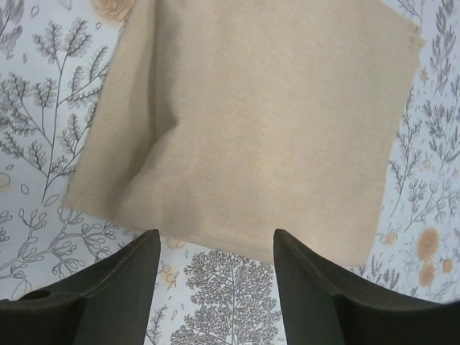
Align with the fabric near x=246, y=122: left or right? right
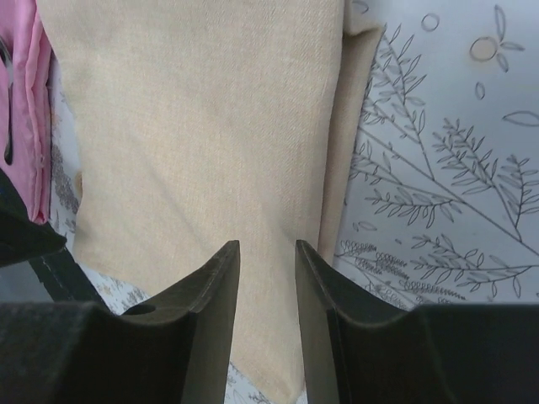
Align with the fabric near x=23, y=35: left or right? left
